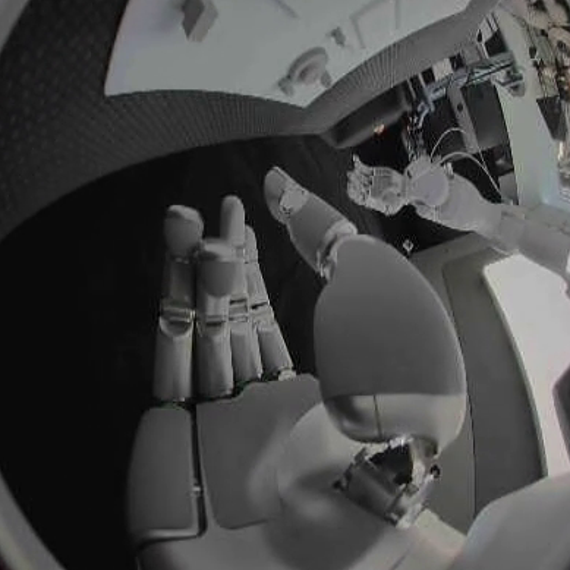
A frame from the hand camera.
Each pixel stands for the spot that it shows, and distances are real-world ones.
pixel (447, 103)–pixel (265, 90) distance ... 45.4 inches
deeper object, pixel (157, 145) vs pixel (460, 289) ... Pixel (460, 289)
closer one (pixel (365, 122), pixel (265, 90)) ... Pixel (265, 90)
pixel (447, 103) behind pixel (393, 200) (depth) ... 8.9 inches
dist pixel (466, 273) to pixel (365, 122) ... 83.8 inches
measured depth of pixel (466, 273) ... 75.5 inches
